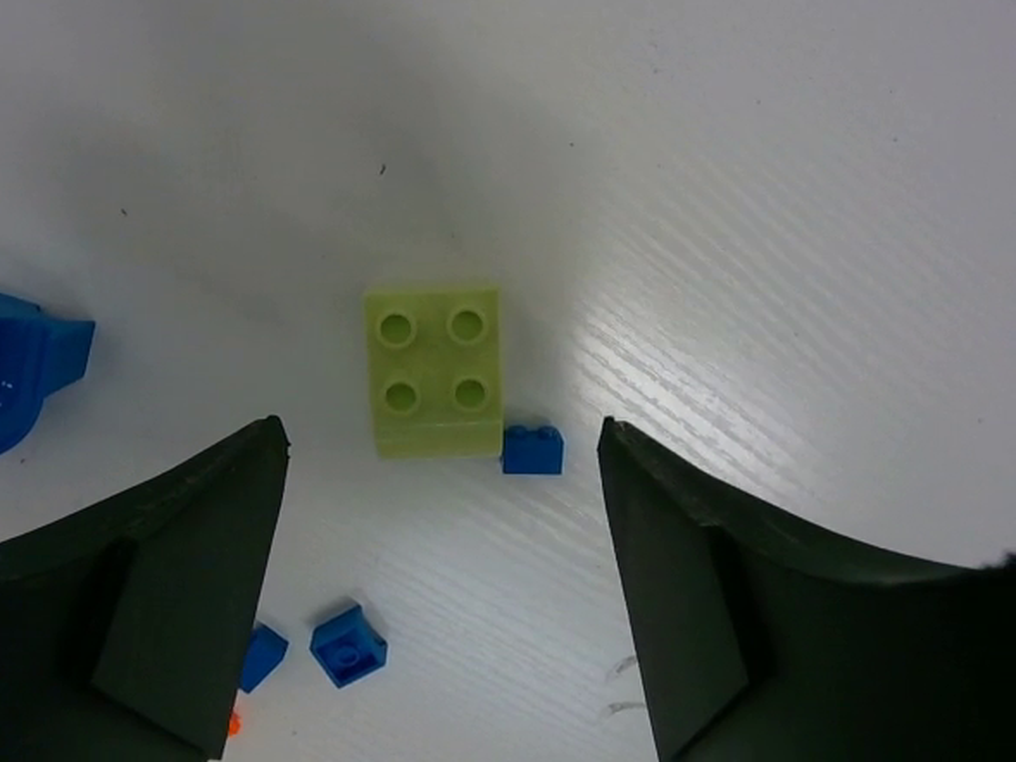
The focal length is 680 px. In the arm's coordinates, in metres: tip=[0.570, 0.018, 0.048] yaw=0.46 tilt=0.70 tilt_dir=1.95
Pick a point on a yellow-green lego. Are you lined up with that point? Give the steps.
Yellow-green lego: at (435, 356)
Spot straight below the gripper: (438, 417)
Error right in the image ≈ -0.001 m
Error up in the image ≈ 0.015 m
Image right, in the arm's axes = (cos(yaw), sin(yaw)) = (cos(0.46), sin(0.46)) = (0.896, 0.444)
Image up, in the arm's axes = (-sin(yaw), cos(yaw)) = (-0.444, 0.896)
Move = error right × image right + error up × image up = -0.001 × (0.896, 0.444) + 0.015 × (-0.444, 0.896) = (-0.008, 0.013) m
Target = tip + move = (0.570, 0.018) + (-0.008, 0.013) = (0.562, 0.031) m
Length of the move = √((-0.008)² + 0.013²) = 0.015 m
Lined up (within 0.02 m)? 0.015 < 0.02, so yes
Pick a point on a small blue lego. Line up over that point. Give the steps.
Small blue lego: at (530, 450)
Spot straight below the gripper: (438, 417)
Error right in the image ≈ 0.024 m
Error up in the image ≈ -0.013 m
Image right, in the arm's axes = (cos(yaw), sin(yaw)) = (cos(0.46), sin(0.46)) = (0.896, 0.444)
Image up, in the arm's axes = (-sin(yaw), cos(yaw)) = (-0.444, 0.896)
Move = error right × image right + error up × image up = 0.024 × (0.896, 0.444) + (-0.013) × (-0.444, 0.896) = (0.027, -0.001) m
Target = tip + move = (0.570, 0.018) + (0.027, -0.001) = (0.597, 0.017) m
Length of the move = √(0.027² + (-0.001)²) = 0.027 m
Lined up already (within 0.02 m)? 0.027 ≥ 0.02, so no
